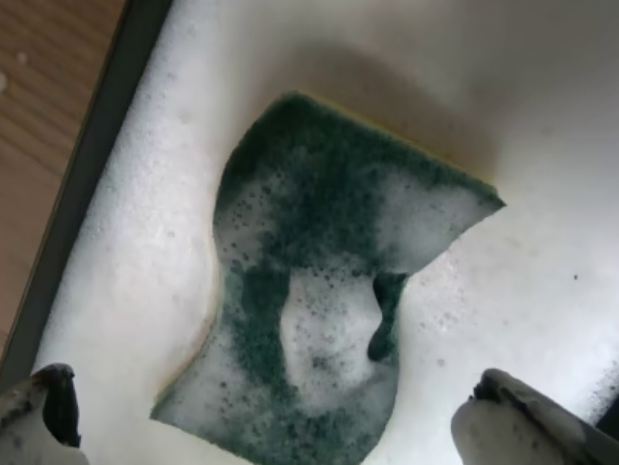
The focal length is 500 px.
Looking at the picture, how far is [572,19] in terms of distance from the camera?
153 millimetres

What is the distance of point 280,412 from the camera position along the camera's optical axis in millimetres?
174

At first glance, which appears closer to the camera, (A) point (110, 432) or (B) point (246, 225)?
(B) point (246, 225)

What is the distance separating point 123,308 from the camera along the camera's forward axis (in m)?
0.186

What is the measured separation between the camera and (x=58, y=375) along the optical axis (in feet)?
0.289

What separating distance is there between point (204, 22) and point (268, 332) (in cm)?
10.4

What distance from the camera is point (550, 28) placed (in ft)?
0.505

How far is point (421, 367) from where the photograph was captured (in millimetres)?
189

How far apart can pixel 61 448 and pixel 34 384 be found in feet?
0.057

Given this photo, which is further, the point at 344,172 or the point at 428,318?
the point at 428,318

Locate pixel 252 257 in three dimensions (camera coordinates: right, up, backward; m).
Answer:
(-0.018, -0.008, -0.158)

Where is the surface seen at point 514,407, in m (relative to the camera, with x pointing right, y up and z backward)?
(0.033, -0.029, -0.084)

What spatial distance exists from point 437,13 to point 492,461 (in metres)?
0.125

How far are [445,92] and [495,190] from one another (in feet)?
0.114

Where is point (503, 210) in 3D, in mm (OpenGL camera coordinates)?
(65, 8, -171)

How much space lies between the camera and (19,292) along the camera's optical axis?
188mm

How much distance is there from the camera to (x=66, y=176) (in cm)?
17.3

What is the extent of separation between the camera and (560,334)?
183 millimetres

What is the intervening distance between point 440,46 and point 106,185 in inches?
4.81

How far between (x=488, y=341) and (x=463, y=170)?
0.064 metres
